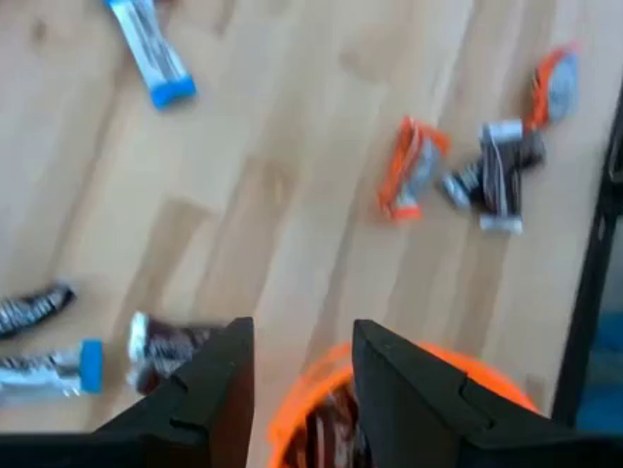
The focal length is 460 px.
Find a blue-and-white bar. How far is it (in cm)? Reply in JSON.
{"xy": [33, 373], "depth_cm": 28.2}
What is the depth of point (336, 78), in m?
0.35
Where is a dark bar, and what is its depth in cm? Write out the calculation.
Position in the image: (10, 318)
Opposite edges: (3, 301), (16, 335)
Apparent size = √((16 - 3)² + (335 - 301)²) = 36 px
True size ≈ 2.3 cm
Distance = focal length · true size / apparent size = 460 · 2.3 / 36 = 29.4 cm
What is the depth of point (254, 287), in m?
0.32
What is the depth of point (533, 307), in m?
0.34
